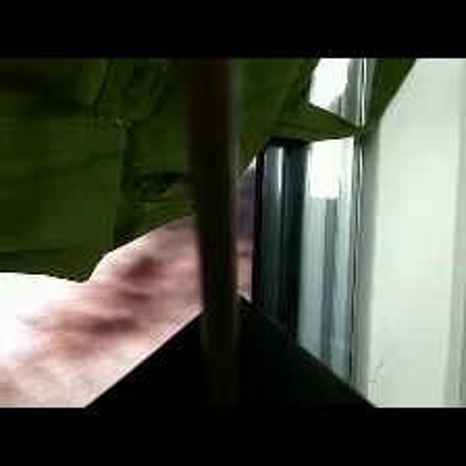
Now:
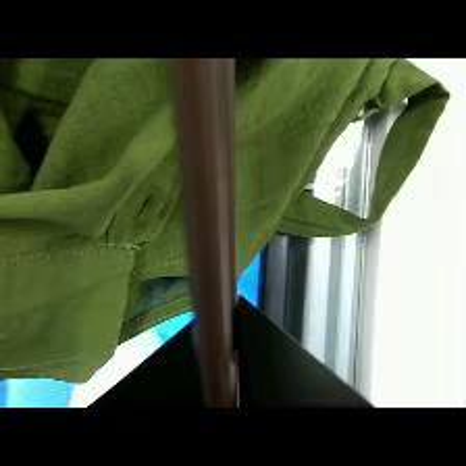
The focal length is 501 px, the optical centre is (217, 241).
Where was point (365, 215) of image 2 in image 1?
[362, 123]
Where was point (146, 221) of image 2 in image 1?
[137, 97]
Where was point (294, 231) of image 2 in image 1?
[290, 135]
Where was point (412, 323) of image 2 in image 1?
[410, 236]
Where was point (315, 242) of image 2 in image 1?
[311, 149]
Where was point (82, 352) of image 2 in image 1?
[73, 238]
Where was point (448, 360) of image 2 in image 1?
[445, 275]
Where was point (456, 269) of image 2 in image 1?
[454, 182]
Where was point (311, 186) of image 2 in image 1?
[307, 92]
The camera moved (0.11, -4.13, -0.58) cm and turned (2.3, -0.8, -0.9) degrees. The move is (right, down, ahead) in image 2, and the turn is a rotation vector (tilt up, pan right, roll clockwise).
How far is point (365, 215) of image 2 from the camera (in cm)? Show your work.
Same point in image 1: (362, 123)
Lens distortion: small
Without the rotation = (362, 123) rotated by (-2.3, 0.8, 0.9) degrees = (370, 146)
Shift in y = 146 - 215 = -69 px
Pixels from centre = 146 - 241 = -95 px
Depth = (focal length * move down - pixels from centre * move ahead) / shift = (501 * (-4.13) - (-95) * (-0.58)) / (-69) = (-2069.13 - 55.1) / (-69) = -2124.23 / (-69) = 30.8 cm
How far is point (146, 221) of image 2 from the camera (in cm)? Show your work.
Same point in image 1: (137, 97)
Lens distortion: small
Without the rotation = (137, 97) rotated by (-2.3, 0.8, 0.9) degrees = (147, 118)
Shift in y = 118 - 221 = -103 px
Pixels from centre = 118 - 241 = -123 px
Depth = (focal length * move down - pixels from centre * move ahead) / shift = (501 * (-4.13) - (-123) * (-0.58)) / (-103) = (-2069.13 - 71.34) / (-103) = -2140.47 / (-103) = 20.8 cm
